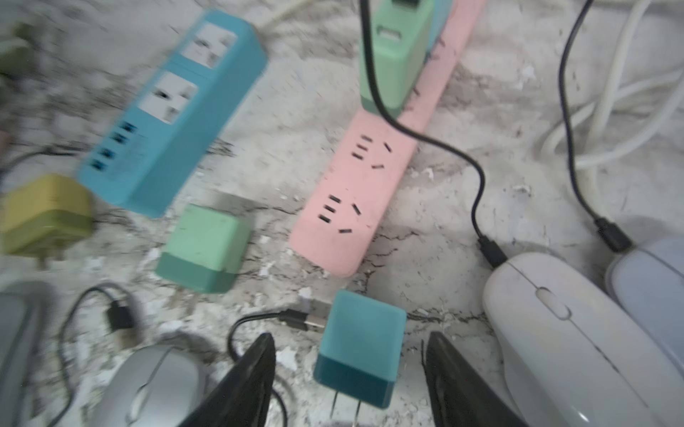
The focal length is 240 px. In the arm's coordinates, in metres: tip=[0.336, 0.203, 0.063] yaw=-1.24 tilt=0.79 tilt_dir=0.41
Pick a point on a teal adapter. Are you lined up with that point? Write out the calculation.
Teal adapter: at (358, 344)
Where the gripper would land if it went straight down: (349, 337)
Offset right in the picture ≈ 0.004 m
Offset up in the picture ≈ -0.003 m
Picture right, in the arm's axes = (cos(yaw), sin(yaw)) = (cos(-1.24), sin(-1.24)) = (0.325, -0.946)
Picture up, in the arm's axes = (-sin(yaw), cos(yaw)) = (0.946, 0.325)
Move = offset right × picture right + offset up × picture up = 0.004 × (0.325, -0.946) + (-0.003) × (0.946, 0.325) = (-0.002, -0.005) m
Goal = tip + move = (0.336, 0.203) + (-0.002, -0.005) = (0.334, 0.198) m
Length of the move = √((-0.002)² + (-0.005)²) = 0.005 m
Lined up (within 0.02 m)? 0.005 < 0.02, so yes
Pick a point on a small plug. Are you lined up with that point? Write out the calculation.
Small plug: at (492, 253)
Where the gripper would land if it went straight down: (349, 337)
Offset right in the picture ≈ 0.086 m
Offset up in the picture ≈ 0.042 m
Picture right, in the arm's axes = (cos(yaw), sin(yaw)) = (cos(-1.24), sin(-1.24)) = (0.325, -0.946)
Picture up, in the arm's axes = (-sin(yaw), cos(yaw)) = (0.946, 0.325)
Move = offset right × picture right + offset up × picture up = 0.086 × (0.325, -0.946) + 0.042 × (0.946, 0.325) = (0.068, -0.068) m
Goal = tip + move = (0.336, 0.203) + (0.068, -0.068) = (0.404, 0.135) m
Length of the move = √(0.068² + (-0.068)²) = 0.096 m
Lined up (within 0.02 m)? 0.096 ≥ 0.02, so no
